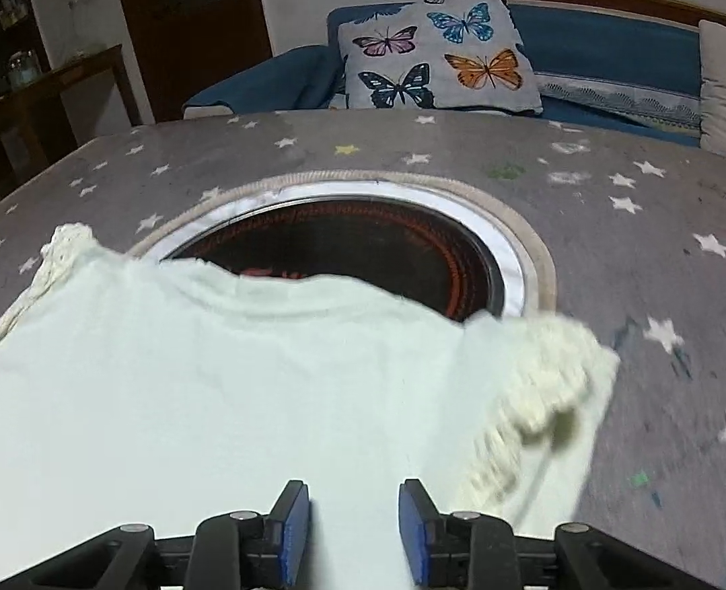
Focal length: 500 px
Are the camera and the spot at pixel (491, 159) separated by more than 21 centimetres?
Yes
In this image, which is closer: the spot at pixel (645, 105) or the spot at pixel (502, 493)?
The spot at pixel (502, 493), I think.
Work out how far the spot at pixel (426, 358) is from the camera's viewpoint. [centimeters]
About 22.3 centimetres from the camera.
